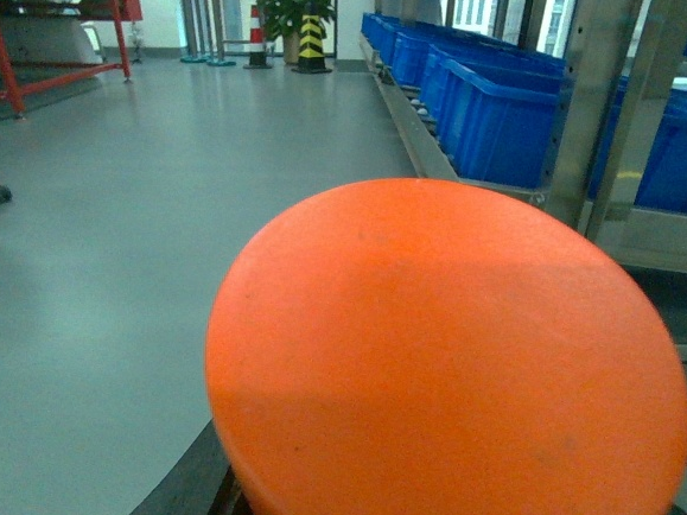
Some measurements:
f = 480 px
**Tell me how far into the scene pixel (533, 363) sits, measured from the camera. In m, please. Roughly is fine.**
Approx. 0.07 m.

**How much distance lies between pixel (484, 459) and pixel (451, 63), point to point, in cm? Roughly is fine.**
Approx. 106 cm.

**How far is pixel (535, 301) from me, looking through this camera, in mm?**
Approx. 76 mm.

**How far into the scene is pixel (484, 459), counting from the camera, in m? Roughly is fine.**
Approx. 0.06 m.

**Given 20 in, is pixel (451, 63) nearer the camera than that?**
No.

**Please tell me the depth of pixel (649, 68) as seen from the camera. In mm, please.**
Approx. 609 mm.

